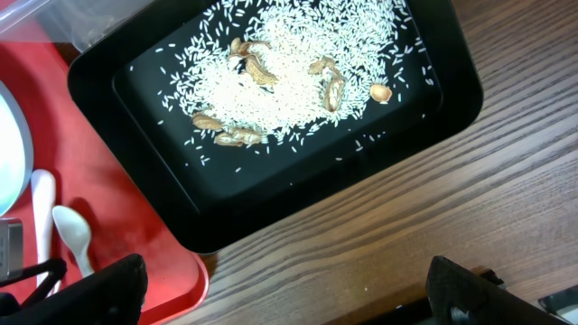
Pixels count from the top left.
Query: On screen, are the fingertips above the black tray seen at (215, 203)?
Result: no
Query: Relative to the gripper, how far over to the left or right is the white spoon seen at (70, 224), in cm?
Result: 21.6 cm to the left
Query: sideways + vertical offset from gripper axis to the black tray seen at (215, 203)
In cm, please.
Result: 7.0 cm to the left and 8.4 cm down
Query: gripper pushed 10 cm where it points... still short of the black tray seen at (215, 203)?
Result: yes
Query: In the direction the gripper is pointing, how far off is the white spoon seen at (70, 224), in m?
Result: 0.164 m
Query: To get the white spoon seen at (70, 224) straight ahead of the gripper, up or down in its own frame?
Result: down
